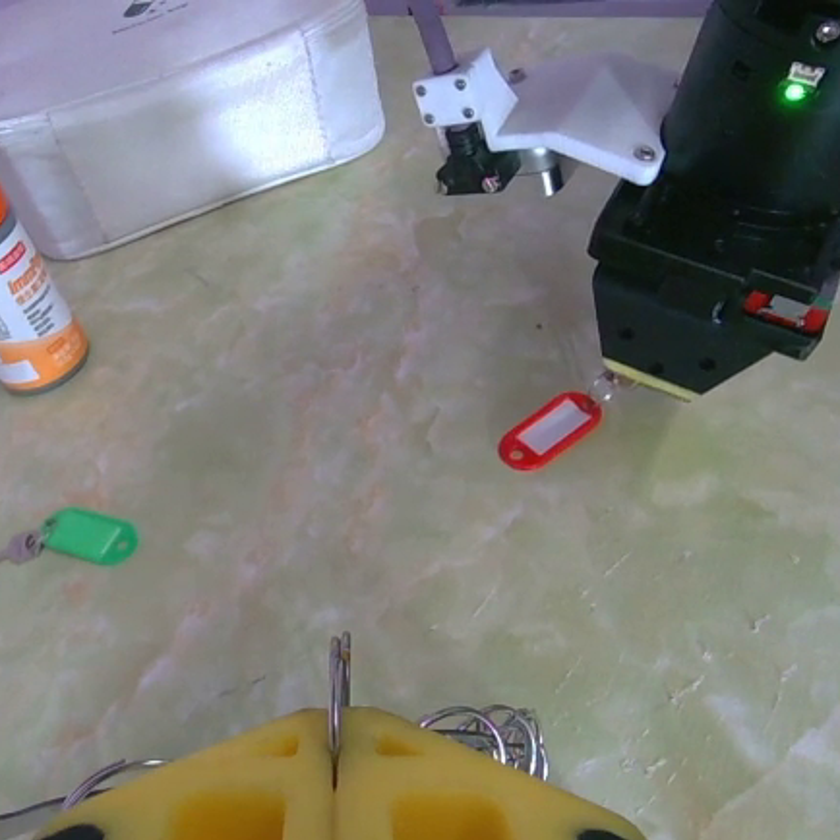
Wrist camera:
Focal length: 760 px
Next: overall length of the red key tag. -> 4.8 cm
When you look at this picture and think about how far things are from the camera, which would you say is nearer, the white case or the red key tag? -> The red key tag
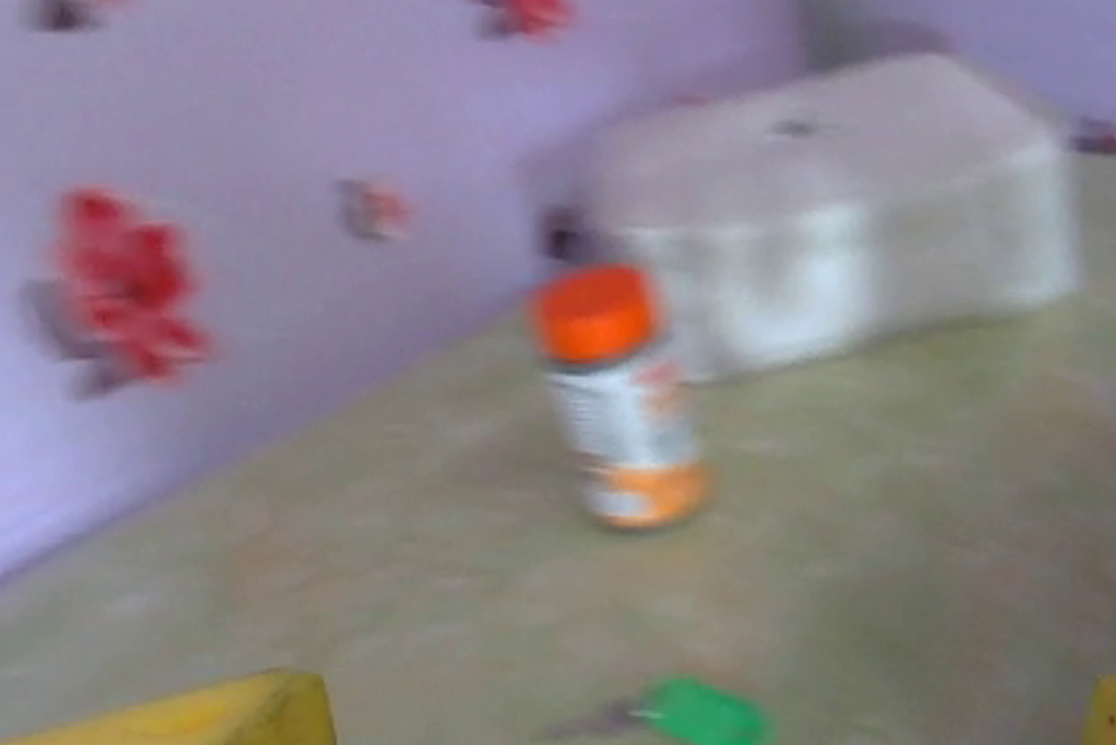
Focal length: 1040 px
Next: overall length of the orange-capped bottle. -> 11.7 cm
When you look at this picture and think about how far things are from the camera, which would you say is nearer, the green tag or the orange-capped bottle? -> The green tag
